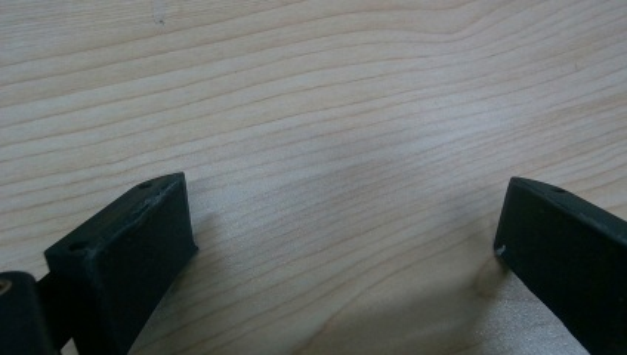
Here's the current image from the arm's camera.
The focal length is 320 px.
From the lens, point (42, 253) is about 9.5 centimetres away.
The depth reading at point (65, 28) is 13.4 centimetres.
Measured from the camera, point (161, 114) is 11.6 centimetres away.
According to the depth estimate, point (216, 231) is 9.9 centimetres from the camera.
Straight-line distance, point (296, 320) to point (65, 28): 14.9 centimetres.
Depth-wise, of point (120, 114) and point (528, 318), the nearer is point (528, 318).
